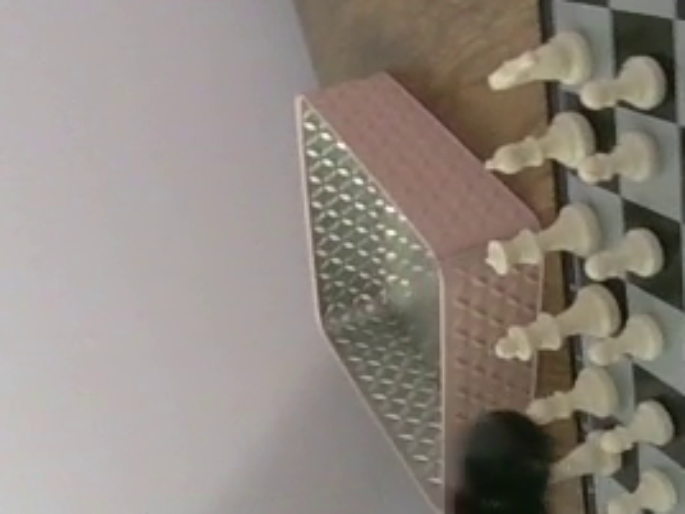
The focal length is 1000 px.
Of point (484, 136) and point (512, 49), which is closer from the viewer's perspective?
point (512, 49)

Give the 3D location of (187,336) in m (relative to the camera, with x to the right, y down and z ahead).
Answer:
(-0.103, 0.053, 0.689)

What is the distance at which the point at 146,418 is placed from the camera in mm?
677

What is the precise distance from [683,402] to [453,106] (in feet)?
0.64

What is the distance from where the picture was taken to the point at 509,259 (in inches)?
13.35

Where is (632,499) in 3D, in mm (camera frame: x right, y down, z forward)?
(105, 88, 354)

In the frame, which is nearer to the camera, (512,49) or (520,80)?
(520,80)

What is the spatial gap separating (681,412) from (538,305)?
0.12 metres

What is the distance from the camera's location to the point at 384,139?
479 mm

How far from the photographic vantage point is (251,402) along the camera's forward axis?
0.69 m

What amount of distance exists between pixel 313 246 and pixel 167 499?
210 mm

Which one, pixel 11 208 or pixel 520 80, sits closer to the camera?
pixel 520 80

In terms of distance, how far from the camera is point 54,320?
669mm

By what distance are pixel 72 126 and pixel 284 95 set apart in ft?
0.48

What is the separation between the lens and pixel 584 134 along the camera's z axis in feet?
1.08

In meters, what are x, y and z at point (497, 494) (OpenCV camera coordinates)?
(0.012, 0.018, 0.075)

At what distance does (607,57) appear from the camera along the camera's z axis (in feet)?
1.02

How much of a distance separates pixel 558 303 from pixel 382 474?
0.32 m

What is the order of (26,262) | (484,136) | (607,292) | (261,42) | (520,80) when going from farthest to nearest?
1. (261,42)
2. (26,262)
3. (484,136)
4. (607,292)
5. (520,80)

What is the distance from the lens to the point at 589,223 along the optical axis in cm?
34.5

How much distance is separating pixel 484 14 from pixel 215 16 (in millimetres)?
339

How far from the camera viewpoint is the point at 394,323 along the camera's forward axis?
627 millimetres

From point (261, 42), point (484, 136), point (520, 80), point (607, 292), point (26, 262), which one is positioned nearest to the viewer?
point (520, 80)
